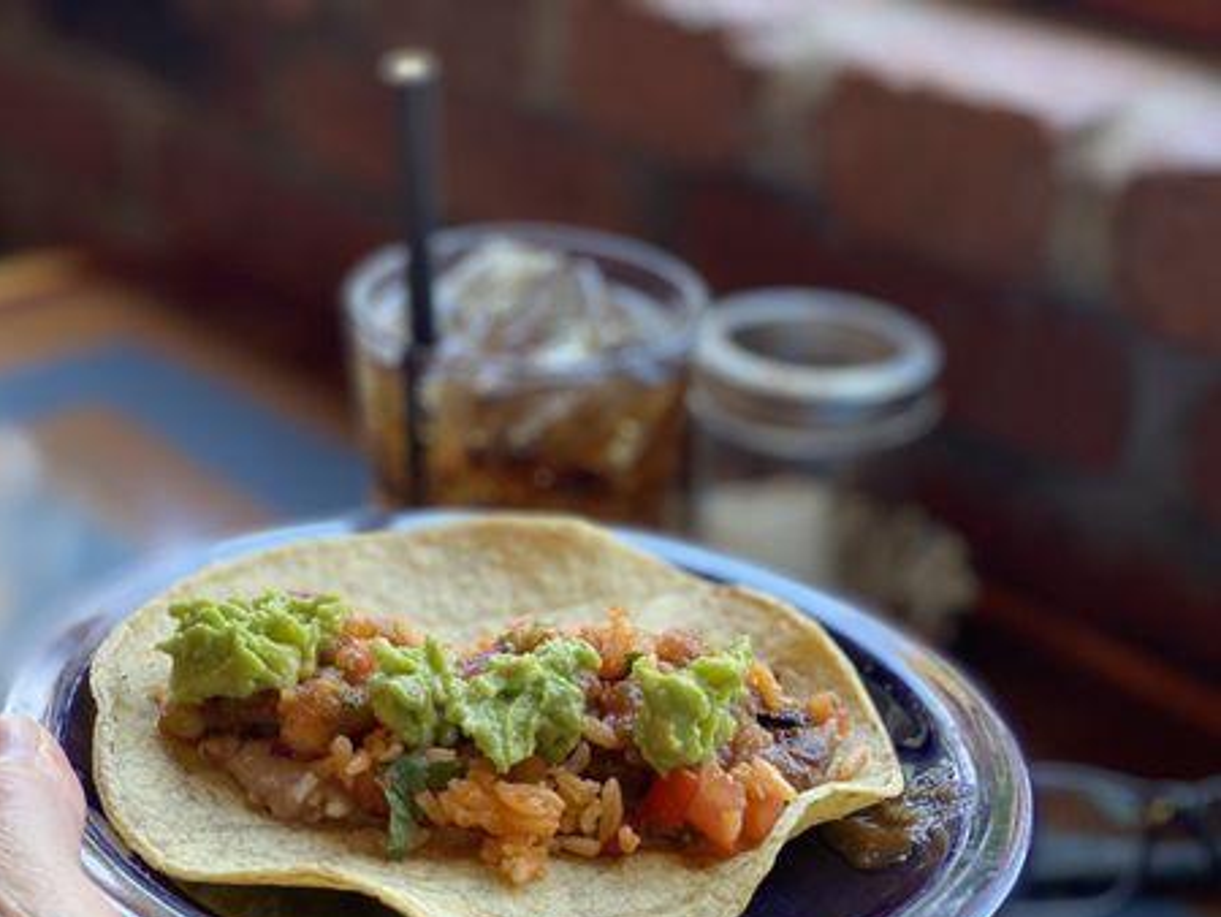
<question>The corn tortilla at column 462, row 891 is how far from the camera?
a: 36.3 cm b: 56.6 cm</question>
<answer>b</answer>
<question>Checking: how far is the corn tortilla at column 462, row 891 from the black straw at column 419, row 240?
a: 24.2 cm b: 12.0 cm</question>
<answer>a</answer>
